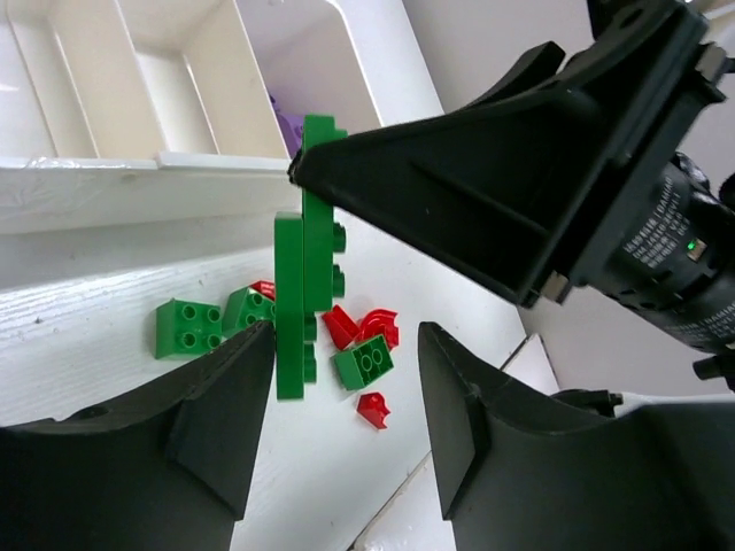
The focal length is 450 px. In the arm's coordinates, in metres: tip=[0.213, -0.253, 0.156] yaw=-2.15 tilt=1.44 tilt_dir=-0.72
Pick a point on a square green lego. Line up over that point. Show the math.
Square green lego: pixel (187, 326)
Spot straight below the gripper: (317, 342)
Gap right in the image ≈ 0.007 m, ignoring height (the point only appears left of the landing spot because of the viewpoint)
Gap up in the image ≈ 0.042 m
Image right, in the arm's axes = (cos(yaw), sin(yaw)) = (cos(-2.15), sin(-2.15)) = (-0.547, -0.837)
Image up, in the arm's axes = (-sin(yaw), cos(yaw)) = (0.837, -0.547)
Move = gap right × image right + gap up × image up = 0.007 × (-0.547, -0.837) + 0.042 × (0.837, -0.547) = (0.031, -0.029) m
New position = tip + move = (0.213, -0.253) + (0.031, -0.029) = (0.244, -0.282) m
Distance to move = √(0.031² + (-0.029)²) = 0.042 m
Lined up before moving (within 0.02 m)? 0.042 ≥ 0.02, so no
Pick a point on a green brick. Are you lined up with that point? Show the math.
Green brick: pixel (363, 364)
Spot straight below the gripper: (317, 342)
Gap right in the image ≈ 0.166 m
Gap up in the image ≈ 0.059 m, ignoring height (the point only appears below the landing spot because of the viewpoint)
Image right, in the arm's axes = (cos(yaw), sin(yaw)) = (cos(-2.15), sin(-2.15)) = (-0.547, -0.837)
Image up, in the arm's axes = (-sin(yaw), cos(yaw)) = (0.837, -0.547)
Move = gap right × image right + gap up × image up = 0.166 × (-0.547, -0.837) + 0.059 × (0.837, -0.547) = (-0.041, -0.171) m
New position = tip + move = (0.213, -0.253) + (-0.041, -0.171) = (0.172, -0.424) m
Distance to move = √((-0.041)² + (-0.171)²) = 0.176 m
Lined up (within 0.02 m)? 0.176 ≥ 0.02, so no
